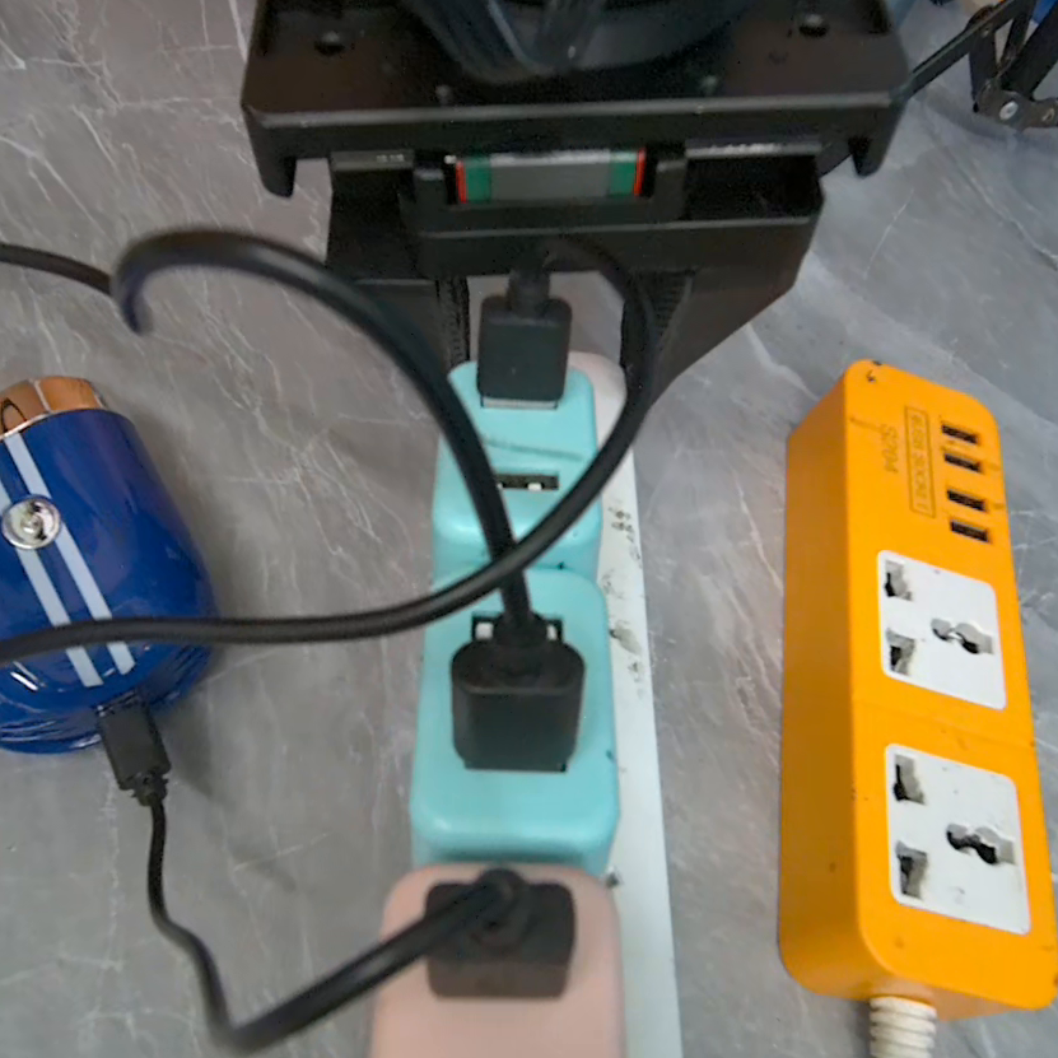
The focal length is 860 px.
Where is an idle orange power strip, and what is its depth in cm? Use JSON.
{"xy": [917, 903], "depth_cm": 18.1}
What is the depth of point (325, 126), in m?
0.130
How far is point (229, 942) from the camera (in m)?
0.175
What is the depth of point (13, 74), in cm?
25.2
